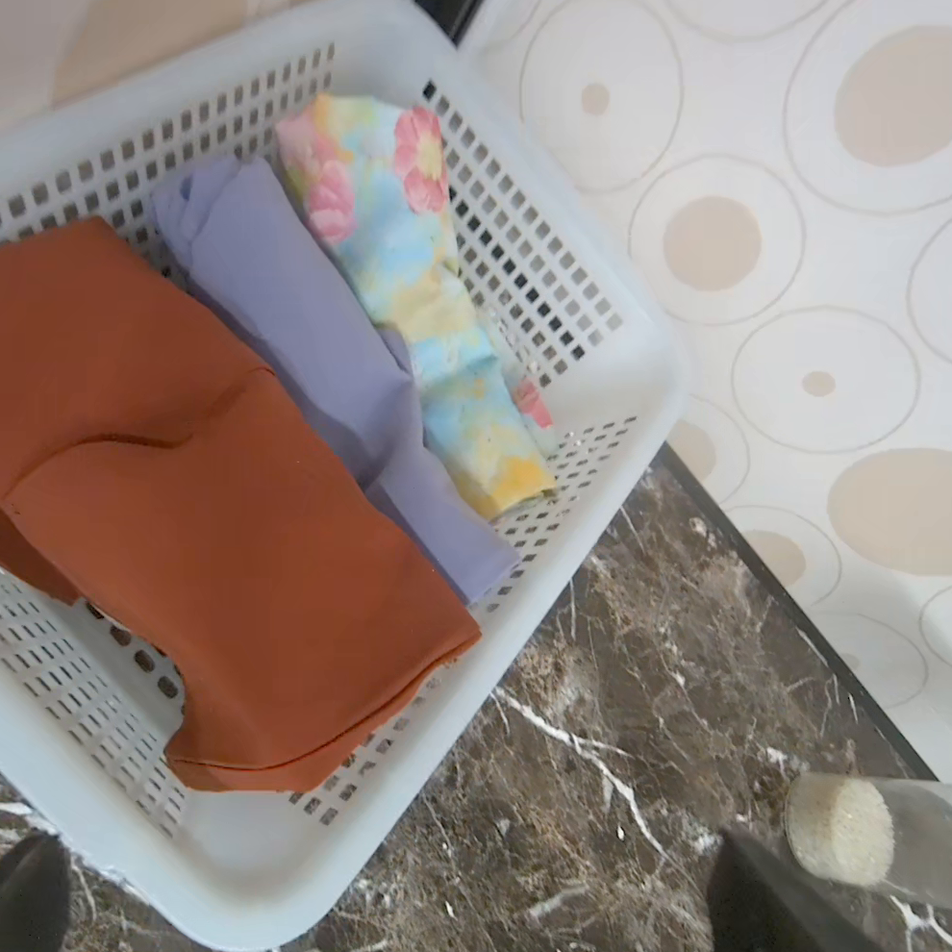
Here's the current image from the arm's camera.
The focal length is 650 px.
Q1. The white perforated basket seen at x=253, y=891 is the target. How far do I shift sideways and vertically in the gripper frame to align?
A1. Go 1.7 inches left and 4.5 inches down.

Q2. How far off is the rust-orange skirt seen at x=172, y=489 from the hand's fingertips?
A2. 6.5 inches away.

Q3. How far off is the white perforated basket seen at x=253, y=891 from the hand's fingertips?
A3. 5.6 inches away.

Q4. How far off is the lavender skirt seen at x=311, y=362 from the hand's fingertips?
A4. 9.2 inches away.

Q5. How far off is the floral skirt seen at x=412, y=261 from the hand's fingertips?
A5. 11.4 inches away.

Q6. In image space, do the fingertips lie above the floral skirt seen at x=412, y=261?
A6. No.

